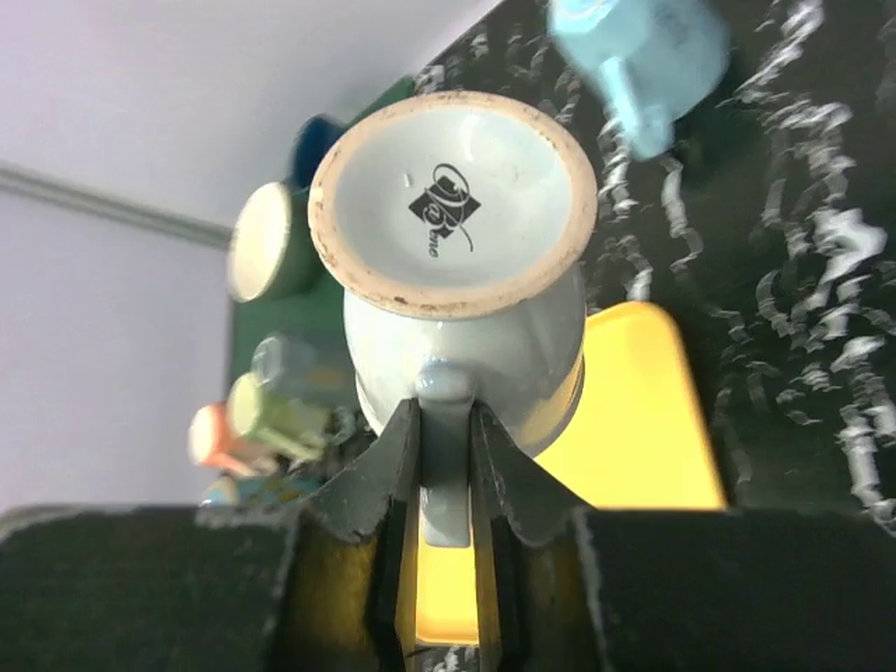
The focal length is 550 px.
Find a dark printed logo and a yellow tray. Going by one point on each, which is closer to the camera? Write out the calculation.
Dark printed logo: at (445, 203), depth ~ 12.9 cm
Yellow tray: at (633, 448), depth ~ 37.1 cm
Comparison: 12.9 < 37.1
Closer: dark printed logo
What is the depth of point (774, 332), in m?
0.32
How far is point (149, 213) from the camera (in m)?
0.89
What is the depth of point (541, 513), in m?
0.07
